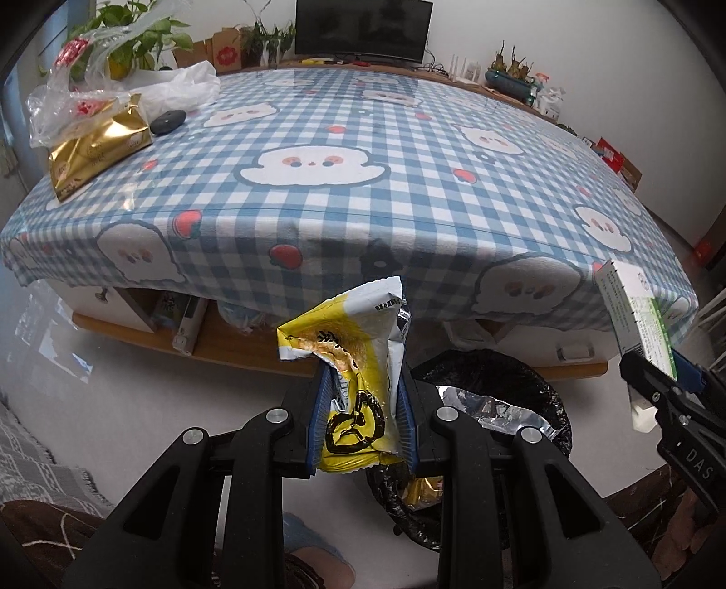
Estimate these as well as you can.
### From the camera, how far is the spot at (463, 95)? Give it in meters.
~0.472 m

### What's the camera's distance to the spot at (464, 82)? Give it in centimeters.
~112.5 cm

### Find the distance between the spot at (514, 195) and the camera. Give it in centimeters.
~22.4 cm

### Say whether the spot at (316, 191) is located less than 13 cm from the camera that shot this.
no

